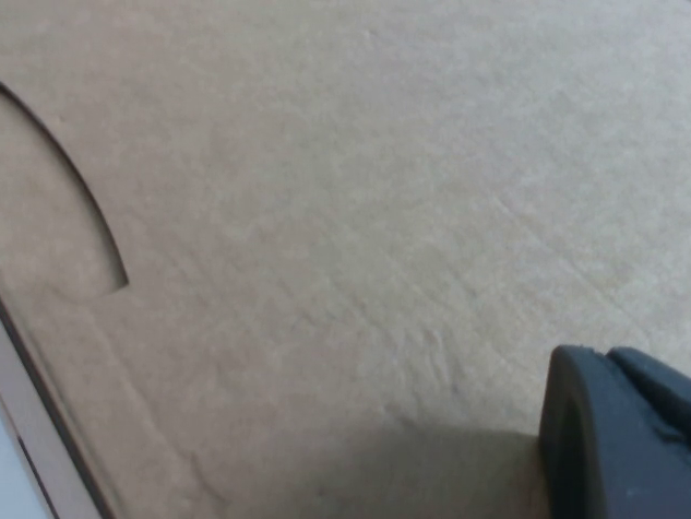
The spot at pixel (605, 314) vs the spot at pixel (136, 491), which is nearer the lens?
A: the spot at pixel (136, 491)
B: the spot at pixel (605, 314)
A
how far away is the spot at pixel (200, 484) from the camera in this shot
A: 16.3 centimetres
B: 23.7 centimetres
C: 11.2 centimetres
C
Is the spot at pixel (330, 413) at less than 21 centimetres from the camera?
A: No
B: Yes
B
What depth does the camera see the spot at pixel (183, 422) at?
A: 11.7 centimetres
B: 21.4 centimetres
A
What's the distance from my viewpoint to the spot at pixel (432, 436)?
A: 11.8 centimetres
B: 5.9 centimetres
A
